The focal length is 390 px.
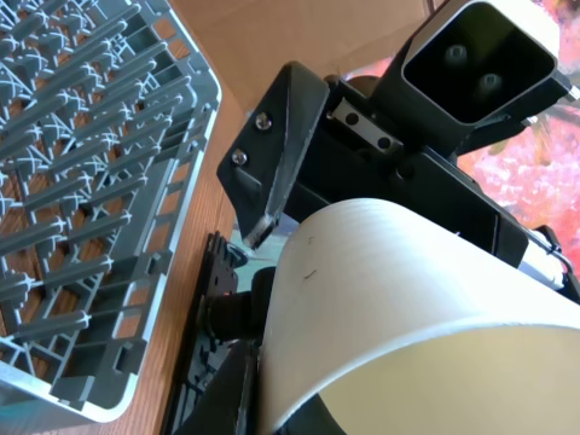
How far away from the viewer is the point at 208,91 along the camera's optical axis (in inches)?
23.36

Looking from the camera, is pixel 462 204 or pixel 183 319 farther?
pixel 183 319

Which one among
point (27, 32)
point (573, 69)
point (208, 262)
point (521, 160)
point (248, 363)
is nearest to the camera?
point (248, 363)

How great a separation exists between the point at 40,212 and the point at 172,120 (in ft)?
0.795

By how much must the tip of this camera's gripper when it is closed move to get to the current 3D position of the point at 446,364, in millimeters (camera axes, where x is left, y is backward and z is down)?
(-53, -23, 9)

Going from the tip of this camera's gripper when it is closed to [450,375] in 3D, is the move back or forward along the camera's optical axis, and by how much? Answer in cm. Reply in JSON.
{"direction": "forward", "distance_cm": 2.2}

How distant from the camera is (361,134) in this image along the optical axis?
19.2 cm

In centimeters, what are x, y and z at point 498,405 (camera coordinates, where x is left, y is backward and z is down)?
(-5.7, -11.1, 5.2)

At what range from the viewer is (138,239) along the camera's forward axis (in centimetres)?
41.5

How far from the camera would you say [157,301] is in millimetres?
349

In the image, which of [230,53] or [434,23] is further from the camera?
[230,53]

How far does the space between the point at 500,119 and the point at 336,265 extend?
0.128 m

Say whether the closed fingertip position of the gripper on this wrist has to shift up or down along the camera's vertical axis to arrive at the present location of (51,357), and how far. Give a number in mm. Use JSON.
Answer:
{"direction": "down", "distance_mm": 89}

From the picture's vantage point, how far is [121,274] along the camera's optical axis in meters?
0.391

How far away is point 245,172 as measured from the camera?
6.29 inches

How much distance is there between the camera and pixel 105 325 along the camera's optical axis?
35.1cm

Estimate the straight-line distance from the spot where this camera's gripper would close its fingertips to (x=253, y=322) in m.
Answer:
0.401

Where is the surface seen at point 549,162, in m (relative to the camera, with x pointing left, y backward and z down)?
(-0.700, -1.107, -0.149)

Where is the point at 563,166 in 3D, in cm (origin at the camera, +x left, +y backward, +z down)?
(-74.5, -111.7, -14.0)

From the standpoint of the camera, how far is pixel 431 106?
175 mm

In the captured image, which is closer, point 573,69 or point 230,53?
point 230,53

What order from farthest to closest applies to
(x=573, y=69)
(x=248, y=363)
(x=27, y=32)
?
(x=573, y=69) → (x=27, y=32) → (x=248, y=363)

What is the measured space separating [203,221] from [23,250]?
30.4 centimetres

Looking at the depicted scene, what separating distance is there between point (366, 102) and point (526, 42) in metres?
0.066

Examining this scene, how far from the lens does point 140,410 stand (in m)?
0.415

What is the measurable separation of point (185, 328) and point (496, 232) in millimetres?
429

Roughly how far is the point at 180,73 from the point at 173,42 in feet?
0.139
